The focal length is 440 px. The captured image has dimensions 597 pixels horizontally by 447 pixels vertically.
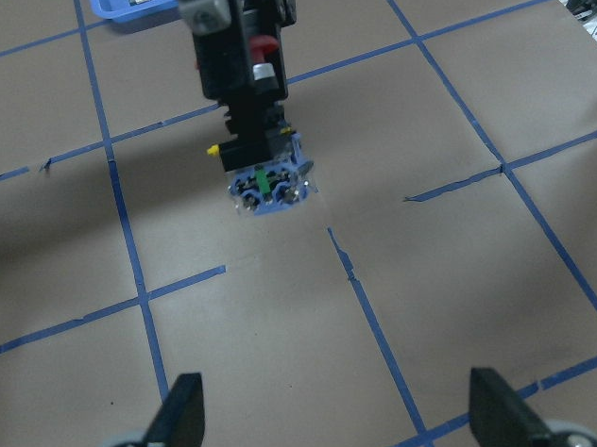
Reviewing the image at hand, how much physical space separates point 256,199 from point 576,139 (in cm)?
48.4

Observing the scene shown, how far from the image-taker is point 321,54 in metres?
0.658

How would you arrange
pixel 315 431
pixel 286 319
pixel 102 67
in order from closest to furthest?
1. pixel 315 431
2. pixel 286 319
3. pixel 102 67

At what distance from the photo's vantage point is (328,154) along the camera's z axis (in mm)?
585

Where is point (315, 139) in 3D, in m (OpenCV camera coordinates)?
(0.024, -0.115, 0.596)

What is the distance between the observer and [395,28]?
0.669 meters

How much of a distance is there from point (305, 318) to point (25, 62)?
0.602 m

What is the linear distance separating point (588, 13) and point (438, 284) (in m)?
0.564

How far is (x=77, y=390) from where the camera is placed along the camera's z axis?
0.482m

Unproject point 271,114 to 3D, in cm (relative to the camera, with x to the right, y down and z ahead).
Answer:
(-1.7, -6.8, 27.3)

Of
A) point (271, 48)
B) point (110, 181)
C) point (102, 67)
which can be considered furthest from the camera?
point (102, 67)

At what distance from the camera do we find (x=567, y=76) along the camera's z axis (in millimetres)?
610

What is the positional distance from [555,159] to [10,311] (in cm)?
69.8

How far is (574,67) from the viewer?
2.020 ft

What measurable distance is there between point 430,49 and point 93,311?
580mm

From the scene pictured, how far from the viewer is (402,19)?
2.218 ft

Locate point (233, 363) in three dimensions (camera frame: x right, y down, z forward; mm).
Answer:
(-71, 154, 482)

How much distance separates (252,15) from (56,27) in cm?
63.5

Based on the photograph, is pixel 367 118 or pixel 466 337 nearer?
pixel 466 337

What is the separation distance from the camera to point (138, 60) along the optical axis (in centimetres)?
67.8

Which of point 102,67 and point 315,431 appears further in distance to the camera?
point 102,67

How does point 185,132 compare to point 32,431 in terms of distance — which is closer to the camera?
point 32,431

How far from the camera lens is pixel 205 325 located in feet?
1.646
